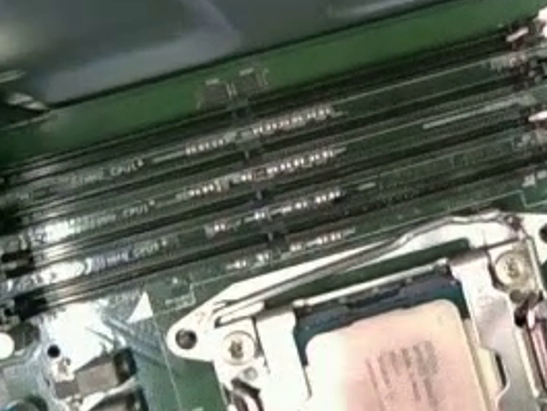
What distance separates pixel (448, 11) from the camera?
a: 434 mm b: 198 mm c: 90 mm
b
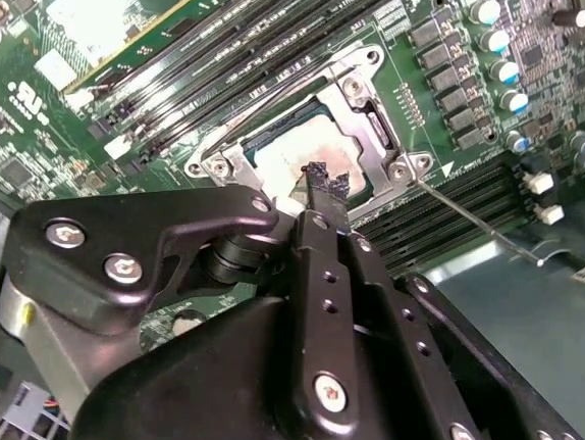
What distance separates pixel (529, 217) from the camera?
a: 200 mm b: 138 mm c: 95 mm d: 290 mm
a
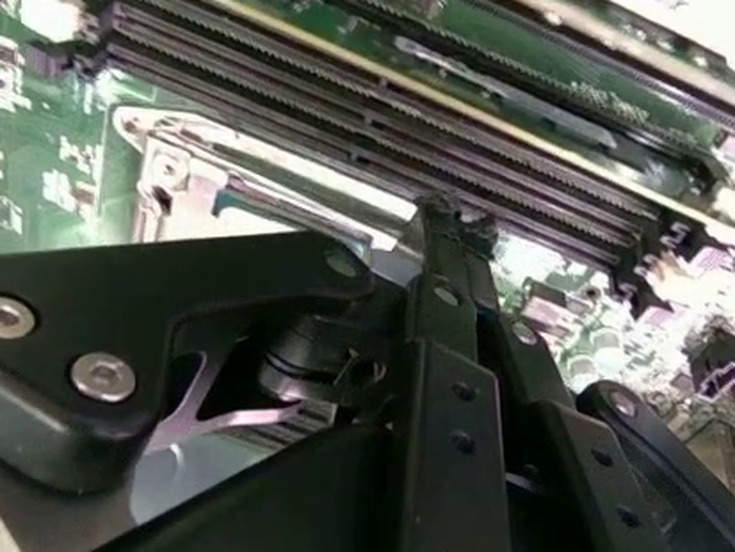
What distance separates pixel (64, 394) from the camera?
a: 32 mm b: 146 mm c: 68 mm
c
